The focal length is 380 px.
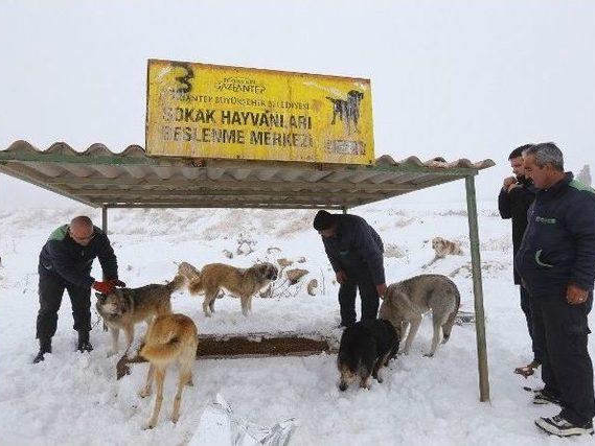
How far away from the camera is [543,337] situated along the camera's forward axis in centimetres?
441

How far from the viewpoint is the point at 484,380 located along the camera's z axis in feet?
14.7

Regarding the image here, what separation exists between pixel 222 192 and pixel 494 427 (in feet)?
15.9

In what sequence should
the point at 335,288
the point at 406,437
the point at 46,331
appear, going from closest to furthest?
the point at 406,437, the point at 46,331, the point at 335,288

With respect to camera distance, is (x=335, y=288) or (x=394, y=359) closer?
(x=394, y=359)

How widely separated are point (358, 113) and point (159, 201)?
4700 mm

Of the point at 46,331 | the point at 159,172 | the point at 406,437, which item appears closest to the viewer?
the point at 406,437

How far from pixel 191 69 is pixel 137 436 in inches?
149

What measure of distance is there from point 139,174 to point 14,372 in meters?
3.17

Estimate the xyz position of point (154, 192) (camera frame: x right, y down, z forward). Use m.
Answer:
(-2.43, -0.52, 6.37)

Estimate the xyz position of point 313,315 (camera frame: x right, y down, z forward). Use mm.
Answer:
(320, 1920, 7803)

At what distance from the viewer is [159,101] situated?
381 cm

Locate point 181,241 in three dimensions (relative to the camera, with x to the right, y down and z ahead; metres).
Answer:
(-6.77, 1.09, 21.90)

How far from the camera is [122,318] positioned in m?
5.57

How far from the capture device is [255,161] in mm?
4048

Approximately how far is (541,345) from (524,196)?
5.93 feet

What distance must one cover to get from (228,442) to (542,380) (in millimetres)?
4108

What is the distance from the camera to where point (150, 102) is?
3.77m

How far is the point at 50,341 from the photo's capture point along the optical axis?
18.5 ft

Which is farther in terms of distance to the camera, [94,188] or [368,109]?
[94,188]

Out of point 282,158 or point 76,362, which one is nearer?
point 282,158

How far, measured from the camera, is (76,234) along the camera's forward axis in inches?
209

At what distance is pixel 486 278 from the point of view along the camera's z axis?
11364mm
